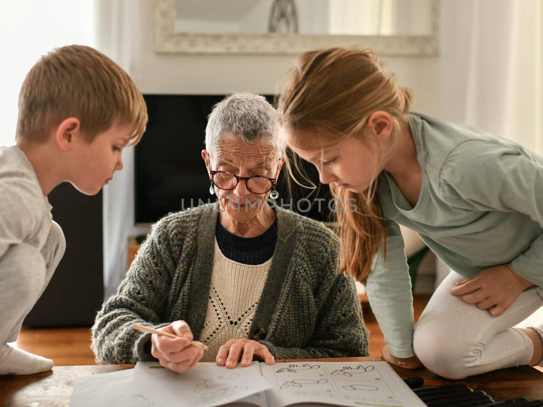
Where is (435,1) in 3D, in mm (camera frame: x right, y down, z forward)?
(1077, -1327, 3642)

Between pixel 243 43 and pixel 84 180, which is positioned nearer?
pixel 84 180

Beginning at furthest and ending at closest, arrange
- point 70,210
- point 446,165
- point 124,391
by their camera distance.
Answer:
point 70,210 > point 446,165 > point 124,391

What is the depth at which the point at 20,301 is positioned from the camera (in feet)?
2.42

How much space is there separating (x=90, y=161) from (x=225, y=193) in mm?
490

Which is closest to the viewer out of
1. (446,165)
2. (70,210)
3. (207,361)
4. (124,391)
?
(124,391)

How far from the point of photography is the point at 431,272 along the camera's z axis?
3.70 metres

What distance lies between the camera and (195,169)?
11.2 feet

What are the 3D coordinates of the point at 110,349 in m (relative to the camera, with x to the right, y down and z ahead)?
(-0.33, 0.30, 1.14)

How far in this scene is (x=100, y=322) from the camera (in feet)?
3.98

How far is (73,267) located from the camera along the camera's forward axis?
304 centimetres

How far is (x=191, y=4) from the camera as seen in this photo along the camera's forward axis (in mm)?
3452

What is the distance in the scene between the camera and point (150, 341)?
1.06 m

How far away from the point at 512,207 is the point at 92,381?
0.81m

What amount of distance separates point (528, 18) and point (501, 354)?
8.00ft

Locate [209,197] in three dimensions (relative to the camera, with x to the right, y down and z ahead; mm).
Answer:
(-383, -38, 3429)

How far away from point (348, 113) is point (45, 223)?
1.73 ft

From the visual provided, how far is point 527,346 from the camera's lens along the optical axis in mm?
1113

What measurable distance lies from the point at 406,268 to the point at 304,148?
1.32 ft

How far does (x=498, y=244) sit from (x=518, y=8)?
2341mm

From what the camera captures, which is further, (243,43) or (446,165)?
(243,43)

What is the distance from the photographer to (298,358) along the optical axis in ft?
3.84

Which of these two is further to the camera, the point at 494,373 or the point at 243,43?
the point at 243,43
